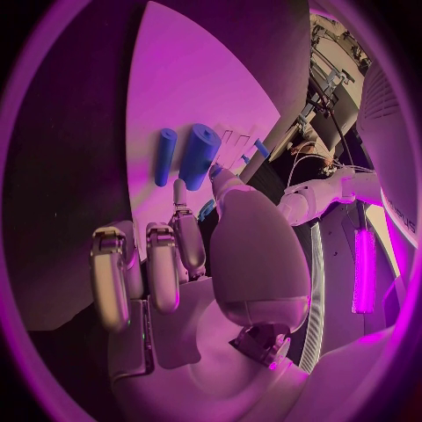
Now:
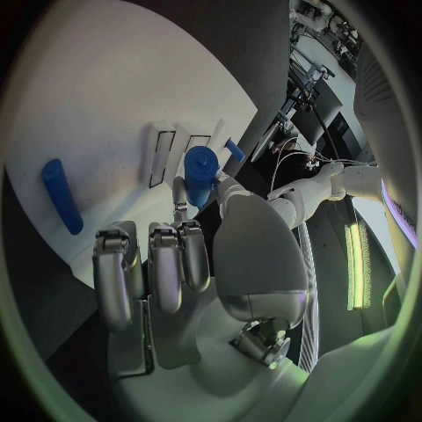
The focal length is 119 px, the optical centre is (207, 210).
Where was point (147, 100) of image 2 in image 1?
[220, 109]
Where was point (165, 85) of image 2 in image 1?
[230, 101]
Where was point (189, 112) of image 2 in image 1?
[238, 118]
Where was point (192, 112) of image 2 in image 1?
[239, 118]
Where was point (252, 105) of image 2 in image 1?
[276, 112]
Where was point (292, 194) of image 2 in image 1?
[306, 191]
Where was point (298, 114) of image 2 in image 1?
[317, 118]
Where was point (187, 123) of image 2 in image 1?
[235, 126]
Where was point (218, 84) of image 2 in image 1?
[257, 101]
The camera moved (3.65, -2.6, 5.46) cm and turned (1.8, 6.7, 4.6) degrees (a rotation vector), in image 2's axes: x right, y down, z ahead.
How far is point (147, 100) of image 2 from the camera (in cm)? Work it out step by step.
In image 1: (220, 109)
Lens distortion: too large to triangulate
Depth by eye ≈ 6.5 cm
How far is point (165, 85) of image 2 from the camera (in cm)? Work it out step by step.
In image 1: (230, 101)
Lens distortion: too large to triangulate
Depth by eye ≈ 6.7 cm
